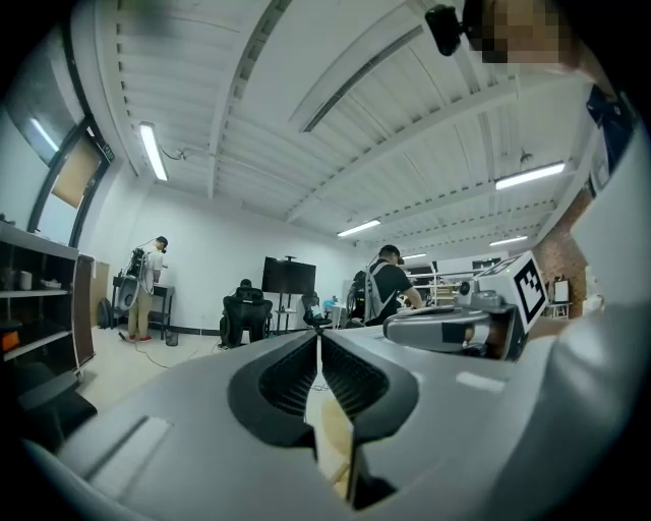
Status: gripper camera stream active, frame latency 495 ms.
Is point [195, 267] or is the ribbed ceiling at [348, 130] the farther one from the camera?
Point [195, 267]

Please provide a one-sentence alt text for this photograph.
A wide-angle view from a gripper shows a bright workshop with people working in the background.

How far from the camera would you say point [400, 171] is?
6.6 ft

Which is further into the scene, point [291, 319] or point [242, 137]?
Point [291, 319]

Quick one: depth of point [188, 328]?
7.3 ft

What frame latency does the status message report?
495 ms

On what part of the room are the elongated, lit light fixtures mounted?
On the ceiling

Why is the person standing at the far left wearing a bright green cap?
The cap worn by the person standing at the far left is not bright green; it is dark.

